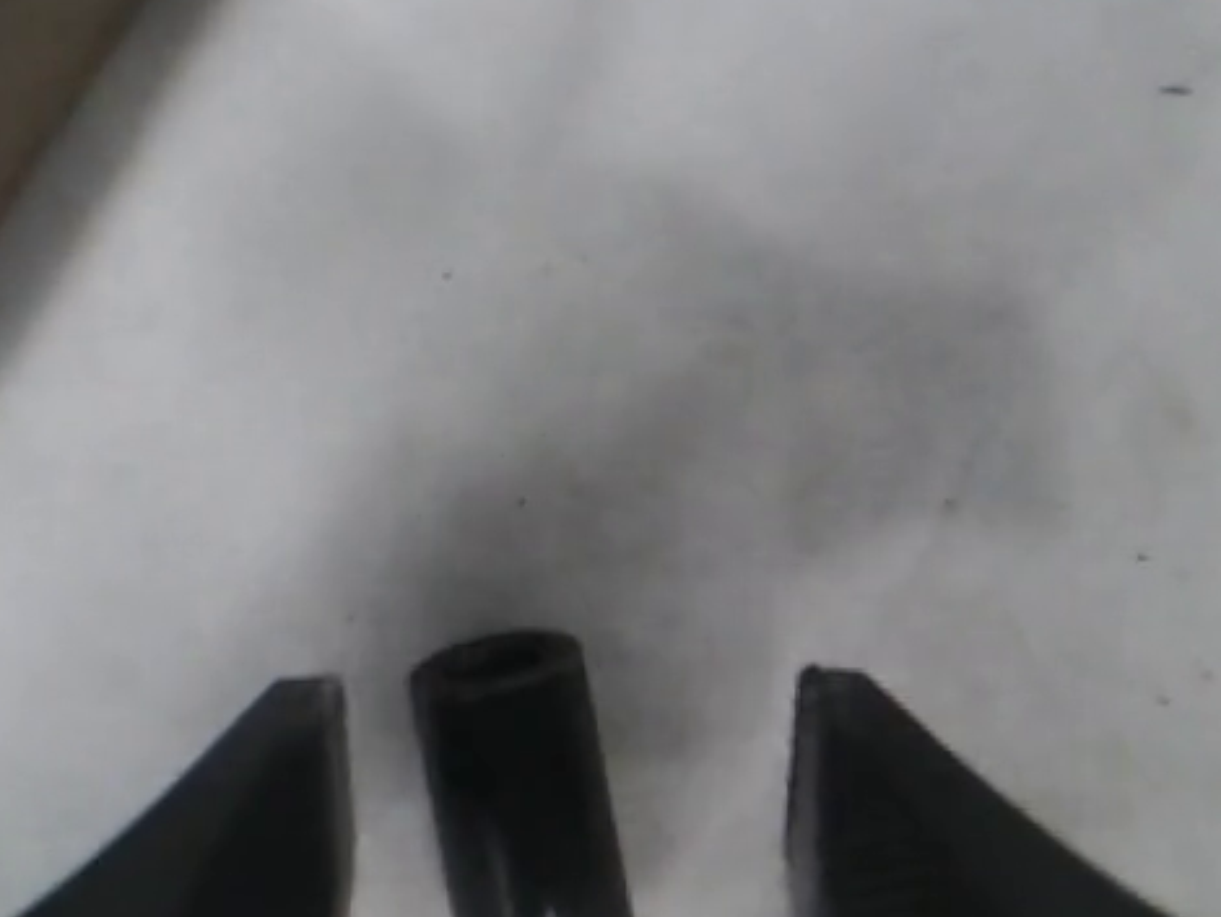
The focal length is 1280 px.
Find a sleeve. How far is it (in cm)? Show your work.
Location: (523, 835)
Edge pixels: (440, 845), (611, 812)
Size in pixels = sqrt((611 - 440)^2 + (845 - 812)^2) = 174 px
Physical size ≈ 1.7 cm
Distance from the camera = focal length * physical size / size in pixels = 1280 * 1.7 / 174 = 12.5 cm
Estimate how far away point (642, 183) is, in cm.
12.8
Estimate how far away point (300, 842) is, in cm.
9.7
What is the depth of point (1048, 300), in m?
0.134
